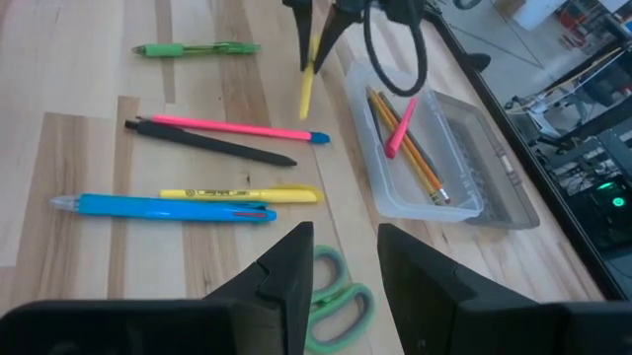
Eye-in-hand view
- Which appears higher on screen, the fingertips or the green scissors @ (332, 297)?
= the fingertips
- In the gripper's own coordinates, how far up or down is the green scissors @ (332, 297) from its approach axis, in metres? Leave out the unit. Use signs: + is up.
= -0.120
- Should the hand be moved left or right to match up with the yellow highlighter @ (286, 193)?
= left
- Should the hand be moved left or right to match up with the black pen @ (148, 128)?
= left
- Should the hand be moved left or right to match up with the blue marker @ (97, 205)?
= left
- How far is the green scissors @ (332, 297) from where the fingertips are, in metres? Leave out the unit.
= 0.161
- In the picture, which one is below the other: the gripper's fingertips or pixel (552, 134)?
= the gripper's fingertips
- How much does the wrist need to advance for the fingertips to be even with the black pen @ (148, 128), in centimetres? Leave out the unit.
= 15.2
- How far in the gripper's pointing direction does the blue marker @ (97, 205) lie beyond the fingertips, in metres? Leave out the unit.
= 0.086
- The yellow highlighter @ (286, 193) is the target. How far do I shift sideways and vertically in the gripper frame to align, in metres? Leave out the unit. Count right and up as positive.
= -0.037, -0.053
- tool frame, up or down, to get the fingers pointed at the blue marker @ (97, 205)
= down
